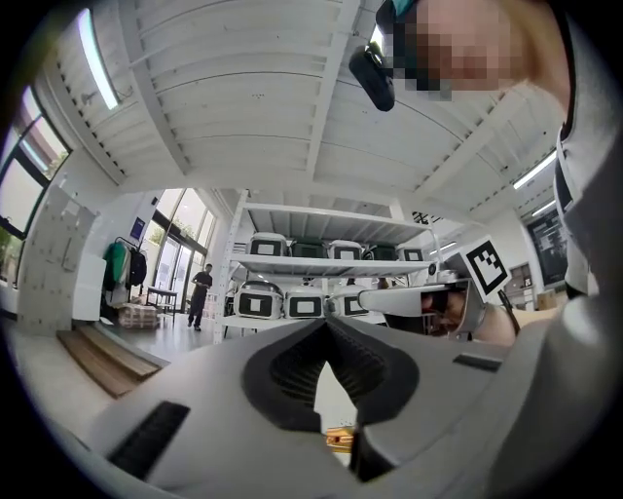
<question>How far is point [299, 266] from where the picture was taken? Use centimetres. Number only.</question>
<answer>109</answer>
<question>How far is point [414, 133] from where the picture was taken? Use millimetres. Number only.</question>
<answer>1289</answer>
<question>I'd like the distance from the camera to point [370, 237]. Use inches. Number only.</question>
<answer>64</answer>
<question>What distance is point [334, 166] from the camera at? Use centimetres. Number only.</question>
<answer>188</answer>
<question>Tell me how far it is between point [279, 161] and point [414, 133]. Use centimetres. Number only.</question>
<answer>173</answer>
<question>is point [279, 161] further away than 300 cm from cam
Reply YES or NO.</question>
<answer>NO.</answer>
